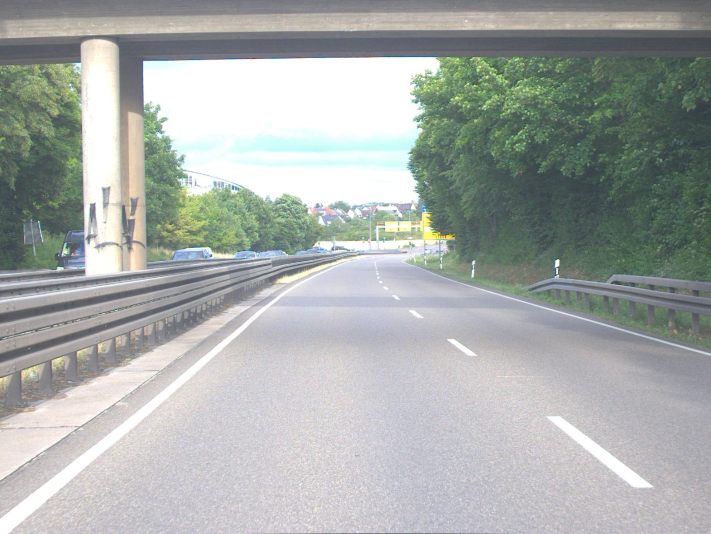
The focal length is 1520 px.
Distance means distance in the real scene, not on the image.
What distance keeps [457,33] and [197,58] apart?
5499 millimetres

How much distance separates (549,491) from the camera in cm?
937

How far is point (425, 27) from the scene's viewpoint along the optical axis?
23395 millimetres

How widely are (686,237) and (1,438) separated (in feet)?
128

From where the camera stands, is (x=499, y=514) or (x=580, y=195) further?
(x=580, y=195)

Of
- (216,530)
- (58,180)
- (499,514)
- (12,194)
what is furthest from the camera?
(58,180)

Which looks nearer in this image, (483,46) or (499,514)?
(499,514)

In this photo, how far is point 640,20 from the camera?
23049 mm

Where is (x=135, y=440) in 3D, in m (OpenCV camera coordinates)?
(-1.71, 1.34, 11.86)

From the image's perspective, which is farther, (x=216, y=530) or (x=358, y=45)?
(x=358, y=45)

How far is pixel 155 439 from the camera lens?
1186 cm

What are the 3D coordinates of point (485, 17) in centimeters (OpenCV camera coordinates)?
(199, -377, 2319)

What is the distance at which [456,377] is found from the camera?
1769 cm

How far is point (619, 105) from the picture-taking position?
52.7m

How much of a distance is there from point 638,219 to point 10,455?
4998 cm

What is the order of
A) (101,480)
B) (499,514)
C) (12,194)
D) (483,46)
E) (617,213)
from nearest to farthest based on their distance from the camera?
(499,514) → (101,480) → (483,46) → (617,213) → (12,194)

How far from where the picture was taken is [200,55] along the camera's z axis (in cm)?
2678

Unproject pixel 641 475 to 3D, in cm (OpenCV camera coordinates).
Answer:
(192, 138, 1019)

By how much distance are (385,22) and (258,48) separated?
367cm

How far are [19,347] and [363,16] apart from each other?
1186cm

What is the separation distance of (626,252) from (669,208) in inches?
129

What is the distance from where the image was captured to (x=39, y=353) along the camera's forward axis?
544 inches

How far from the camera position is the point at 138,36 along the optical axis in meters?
24.1
